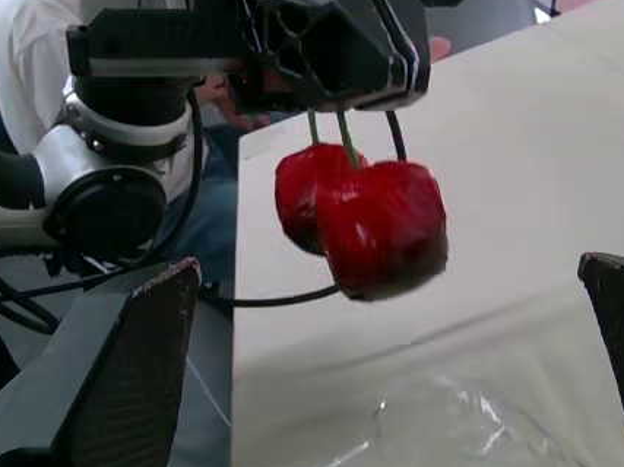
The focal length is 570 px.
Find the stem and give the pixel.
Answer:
(345,139)

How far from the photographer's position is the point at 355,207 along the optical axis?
4.04 inches

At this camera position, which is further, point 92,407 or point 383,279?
point 383,279

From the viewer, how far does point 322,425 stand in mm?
326

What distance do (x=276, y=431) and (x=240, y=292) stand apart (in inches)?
5.49

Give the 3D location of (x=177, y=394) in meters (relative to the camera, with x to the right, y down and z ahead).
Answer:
(-0.020, 0.025, 0.088)

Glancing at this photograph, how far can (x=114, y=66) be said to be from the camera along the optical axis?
0.548 feet

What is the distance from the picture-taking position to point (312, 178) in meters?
0.118

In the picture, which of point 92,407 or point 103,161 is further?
point 103,161

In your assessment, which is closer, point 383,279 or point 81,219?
point 383,279

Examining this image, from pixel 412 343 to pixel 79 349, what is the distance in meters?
0.301

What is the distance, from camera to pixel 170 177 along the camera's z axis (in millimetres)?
357

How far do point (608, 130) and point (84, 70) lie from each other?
1.361 ft

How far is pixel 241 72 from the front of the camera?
0.550ft

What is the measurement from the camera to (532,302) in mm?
337

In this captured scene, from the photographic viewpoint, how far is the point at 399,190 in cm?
10.1

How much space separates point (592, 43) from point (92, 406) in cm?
63.9

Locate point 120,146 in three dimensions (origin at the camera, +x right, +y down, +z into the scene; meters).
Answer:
(-0.099, -0.045, 0.301)
